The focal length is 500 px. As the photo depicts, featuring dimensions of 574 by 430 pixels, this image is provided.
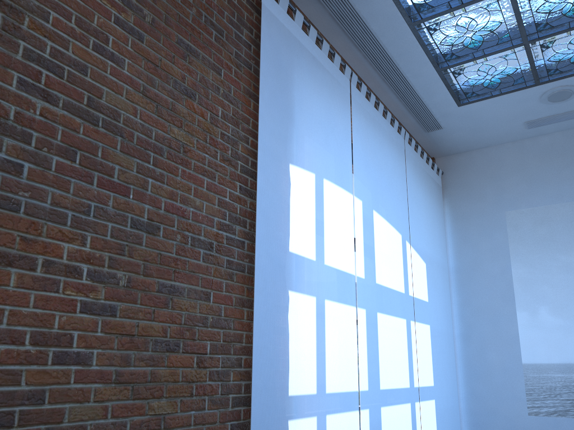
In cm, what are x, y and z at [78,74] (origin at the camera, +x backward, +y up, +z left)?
(-207, 67, 87)

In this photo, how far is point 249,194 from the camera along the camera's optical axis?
298cm

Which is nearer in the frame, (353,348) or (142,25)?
(142,25)

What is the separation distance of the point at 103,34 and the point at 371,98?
3034 millimetres

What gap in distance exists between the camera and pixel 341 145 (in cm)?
402

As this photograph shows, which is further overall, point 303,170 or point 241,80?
point 303,170

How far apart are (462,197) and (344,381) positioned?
3.77 meters

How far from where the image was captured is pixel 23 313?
174 centimetres

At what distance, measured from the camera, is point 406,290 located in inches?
190

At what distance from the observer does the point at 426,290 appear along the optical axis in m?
5.38

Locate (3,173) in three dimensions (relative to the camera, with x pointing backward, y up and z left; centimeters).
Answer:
(-175, 21, 100)

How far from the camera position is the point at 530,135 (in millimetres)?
6062

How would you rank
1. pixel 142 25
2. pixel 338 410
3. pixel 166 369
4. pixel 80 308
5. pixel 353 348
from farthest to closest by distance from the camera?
1. pixel 353 348
2. pixel 338 410
3. pixel 142 25
4. pixel 166 369
5. pixel 80 308

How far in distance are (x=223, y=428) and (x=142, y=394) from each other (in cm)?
58

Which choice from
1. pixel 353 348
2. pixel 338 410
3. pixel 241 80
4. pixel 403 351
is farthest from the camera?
pixel 403 351

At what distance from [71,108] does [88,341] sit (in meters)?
0.94

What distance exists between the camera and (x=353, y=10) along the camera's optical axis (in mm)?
3960

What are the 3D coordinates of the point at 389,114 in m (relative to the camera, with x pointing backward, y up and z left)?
(-5.09, 1.23, -1.05)

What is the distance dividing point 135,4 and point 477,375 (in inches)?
209

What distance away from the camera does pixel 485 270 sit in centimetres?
606

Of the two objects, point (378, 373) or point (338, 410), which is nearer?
point (338, 410)

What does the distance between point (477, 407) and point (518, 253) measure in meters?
1.86

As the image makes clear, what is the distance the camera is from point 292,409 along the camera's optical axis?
2919mm
